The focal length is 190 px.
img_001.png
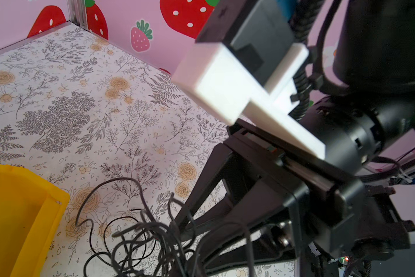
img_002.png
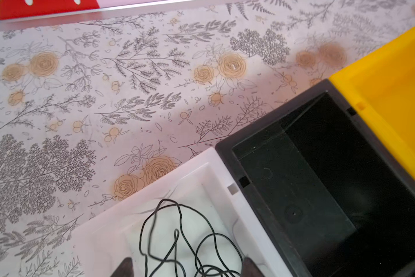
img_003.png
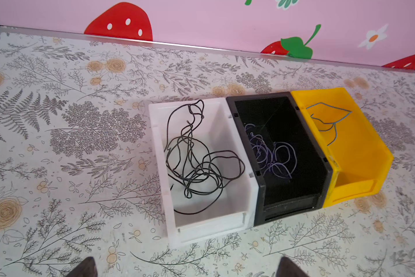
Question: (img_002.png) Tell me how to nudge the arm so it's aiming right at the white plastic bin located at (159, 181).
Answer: Left by 2.1 centimetres, up by 0.5 centimetres

